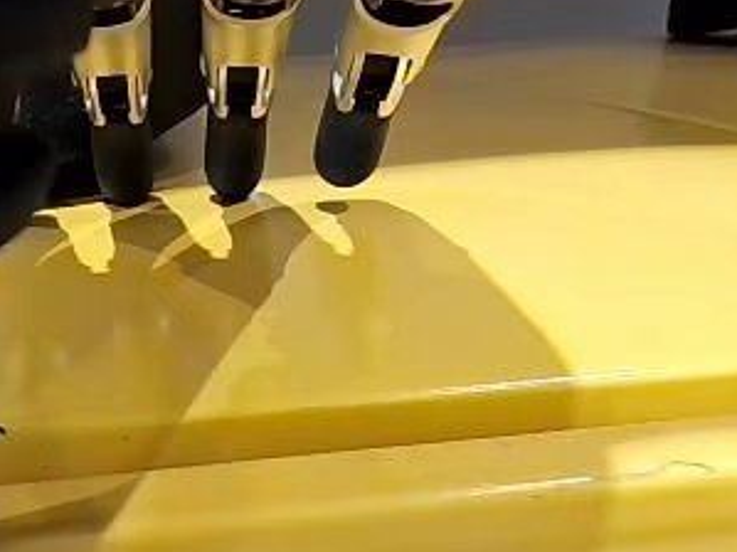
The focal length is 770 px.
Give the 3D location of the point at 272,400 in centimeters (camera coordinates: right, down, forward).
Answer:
(-1.1, 1.5, 9.0)

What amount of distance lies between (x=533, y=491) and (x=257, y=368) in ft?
0.113

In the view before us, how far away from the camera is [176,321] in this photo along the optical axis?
112mm

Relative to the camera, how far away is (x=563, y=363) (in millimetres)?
101

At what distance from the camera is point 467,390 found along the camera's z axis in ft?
0.309

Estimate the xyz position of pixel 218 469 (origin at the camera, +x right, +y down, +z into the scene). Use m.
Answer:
(-0.016, 0.021, 0.082)

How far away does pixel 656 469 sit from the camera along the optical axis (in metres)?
0.090

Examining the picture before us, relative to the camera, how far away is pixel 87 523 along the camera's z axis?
0.076m

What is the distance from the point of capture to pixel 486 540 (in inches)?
3.34

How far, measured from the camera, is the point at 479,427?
3.69 inches

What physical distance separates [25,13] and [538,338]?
7.8cm

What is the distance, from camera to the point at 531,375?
0.321 feet

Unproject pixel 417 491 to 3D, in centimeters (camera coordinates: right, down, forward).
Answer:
(0.5, 2.2, 8.3)

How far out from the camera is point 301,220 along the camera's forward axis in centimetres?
16.5
